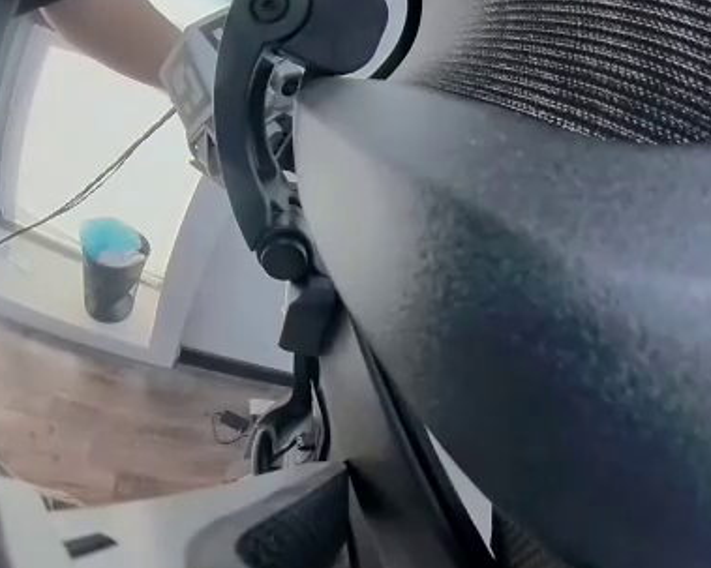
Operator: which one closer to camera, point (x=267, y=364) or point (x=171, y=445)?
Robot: point (x=171, y=445)
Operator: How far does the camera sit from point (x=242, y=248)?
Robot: roughly 90.2 centimeters
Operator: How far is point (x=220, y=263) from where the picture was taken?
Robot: roughly 90.1 centimeters
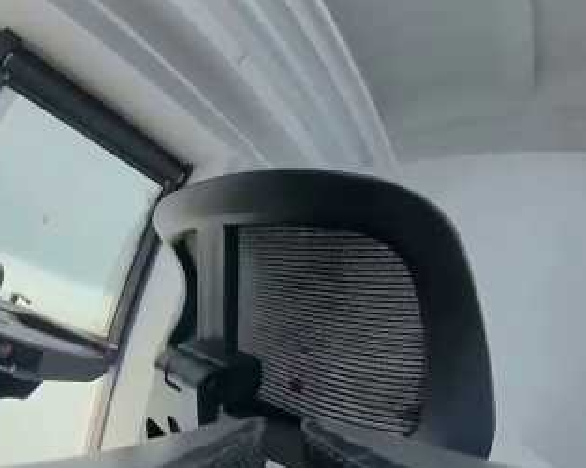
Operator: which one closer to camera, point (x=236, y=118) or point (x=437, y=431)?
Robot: point (x=437, y=431)
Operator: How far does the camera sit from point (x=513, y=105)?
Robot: roughly 173.6 centimeters
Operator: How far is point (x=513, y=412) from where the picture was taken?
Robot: roughly 91.1 centimeters
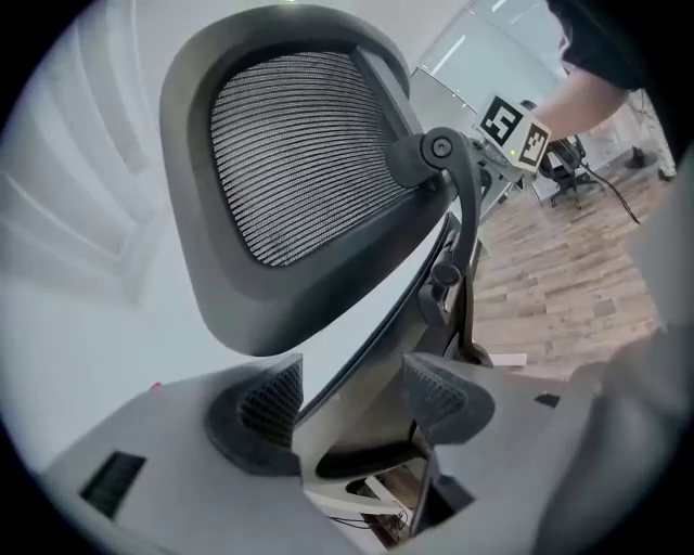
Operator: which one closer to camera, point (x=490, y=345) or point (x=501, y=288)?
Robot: point (x=490, y=345)
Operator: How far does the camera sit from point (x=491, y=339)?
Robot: roughly 84.5 centimeters
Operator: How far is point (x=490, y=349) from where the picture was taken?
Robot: roughly 80.1 centimeters
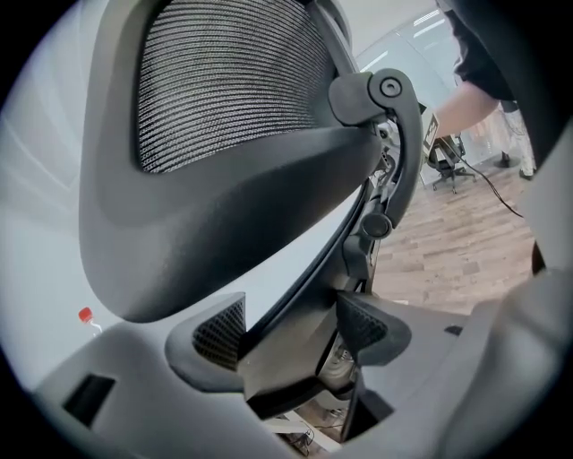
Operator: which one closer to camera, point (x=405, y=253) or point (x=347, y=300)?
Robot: point (x=347, y=300)
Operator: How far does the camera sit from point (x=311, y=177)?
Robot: roughly 9.2 centimeters
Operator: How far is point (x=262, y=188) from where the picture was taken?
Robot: roughly 7.5 centimeters
